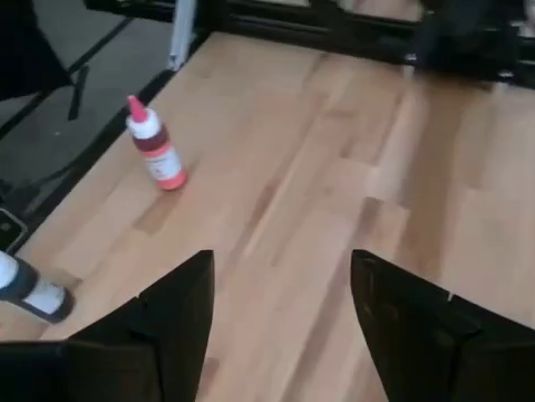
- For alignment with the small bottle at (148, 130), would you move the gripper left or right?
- Left, that's it.
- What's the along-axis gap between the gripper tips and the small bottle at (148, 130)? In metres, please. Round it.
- 0.24 metres ahead.
